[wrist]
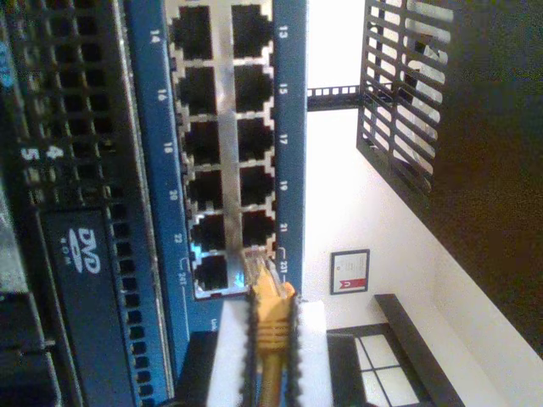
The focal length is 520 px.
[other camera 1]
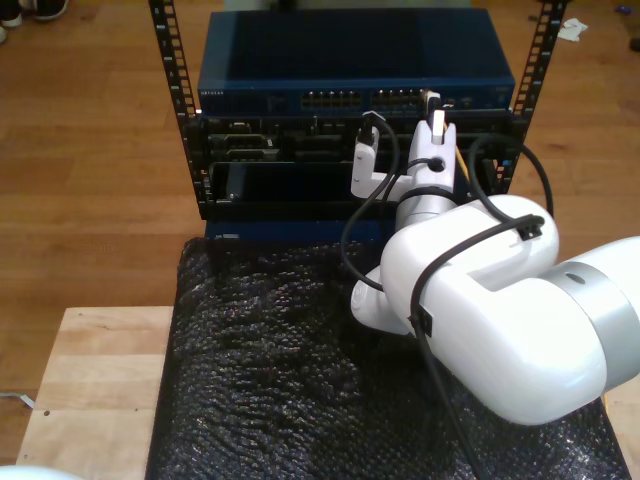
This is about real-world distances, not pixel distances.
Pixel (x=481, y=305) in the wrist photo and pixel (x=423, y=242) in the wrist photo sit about 21.1 inches from each other.
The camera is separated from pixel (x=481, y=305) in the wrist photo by 114.6 inches.
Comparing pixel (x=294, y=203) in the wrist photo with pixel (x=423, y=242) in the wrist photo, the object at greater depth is pixel (x=423, y=242) in the wrist photo.
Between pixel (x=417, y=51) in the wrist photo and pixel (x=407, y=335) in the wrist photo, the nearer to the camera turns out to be pixel (x=417, y=51) in the wrist photo.
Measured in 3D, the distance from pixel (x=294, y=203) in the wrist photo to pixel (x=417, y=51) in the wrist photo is 12.4 inches.
